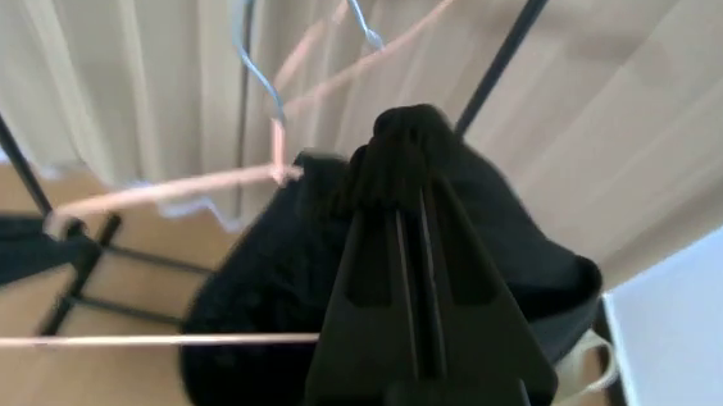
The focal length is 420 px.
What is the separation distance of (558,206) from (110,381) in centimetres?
126.3

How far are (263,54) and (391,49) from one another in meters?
0.276

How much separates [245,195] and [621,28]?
3.512 feet

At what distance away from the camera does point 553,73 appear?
83.6 centimetres

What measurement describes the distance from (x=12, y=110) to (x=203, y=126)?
463 mm

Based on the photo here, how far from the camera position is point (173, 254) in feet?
4.078

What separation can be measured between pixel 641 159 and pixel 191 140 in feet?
3.743

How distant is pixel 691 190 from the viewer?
0.987 meters

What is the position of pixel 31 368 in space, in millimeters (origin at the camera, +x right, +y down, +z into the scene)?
(-774, 388, 996)

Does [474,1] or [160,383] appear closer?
[474,1]

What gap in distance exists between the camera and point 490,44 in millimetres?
822

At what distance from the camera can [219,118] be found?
1058 millimetres

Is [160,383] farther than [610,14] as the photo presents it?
Yes

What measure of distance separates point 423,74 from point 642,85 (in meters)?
0.444

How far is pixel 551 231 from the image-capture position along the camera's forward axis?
1247 mm

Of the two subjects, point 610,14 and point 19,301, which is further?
point 19,301

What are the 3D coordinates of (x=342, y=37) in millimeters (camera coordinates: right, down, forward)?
(-38, -344, 853)

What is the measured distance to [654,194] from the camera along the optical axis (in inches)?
40.63

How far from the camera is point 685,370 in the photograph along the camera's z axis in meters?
1.091

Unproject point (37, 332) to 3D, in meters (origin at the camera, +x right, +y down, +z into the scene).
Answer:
(-0.800, 0.320, 1.048)

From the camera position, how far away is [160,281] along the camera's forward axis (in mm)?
1189
